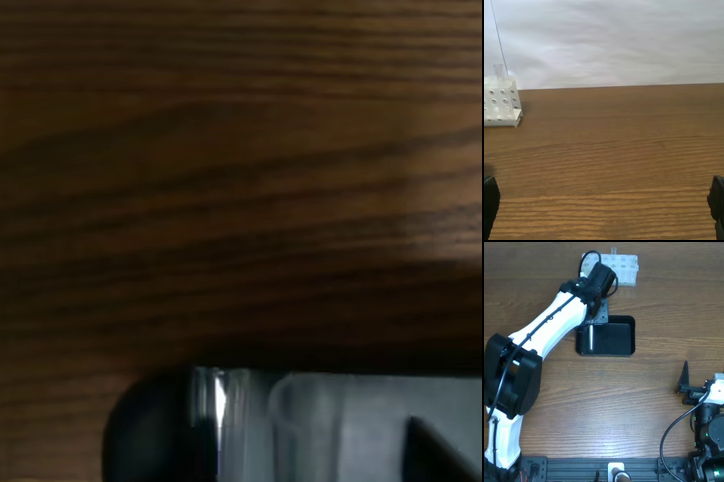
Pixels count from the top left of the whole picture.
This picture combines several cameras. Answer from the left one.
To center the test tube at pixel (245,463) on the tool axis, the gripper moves 0.8 inches left and 1.9 inches down.
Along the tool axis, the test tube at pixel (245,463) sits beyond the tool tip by 1.4 inches.
